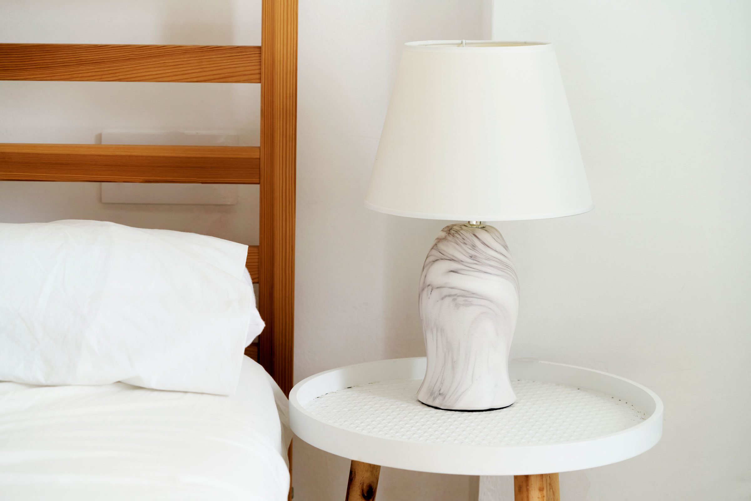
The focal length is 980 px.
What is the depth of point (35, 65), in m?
1.244
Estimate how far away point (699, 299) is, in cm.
123.3
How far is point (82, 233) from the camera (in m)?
1.085
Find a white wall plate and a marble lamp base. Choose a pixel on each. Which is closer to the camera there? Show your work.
White wall plate: at (169, 188), depth: about 136.0 cm
Marble lamp base: at (468, 319), depth: about 108.6 cm
Comparison: 108.6 < 136.0
Answer: marble lamp base
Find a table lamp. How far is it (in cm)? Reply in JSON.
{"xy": [473, 179], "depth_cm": 102.4}
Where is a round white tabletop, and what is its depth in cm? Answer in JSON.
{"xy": [478, 439], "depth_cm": 101.5}
